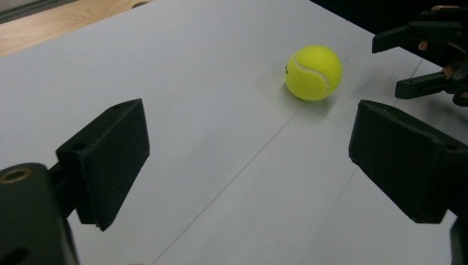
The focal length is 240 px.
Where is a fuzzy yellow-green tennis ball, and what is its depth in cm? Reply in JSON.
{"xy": [314, 70], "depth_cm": 26.5}
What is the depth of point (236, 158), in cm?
25.1
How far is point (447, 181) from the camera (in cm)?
6.3
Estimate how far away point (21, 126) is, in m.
0.236
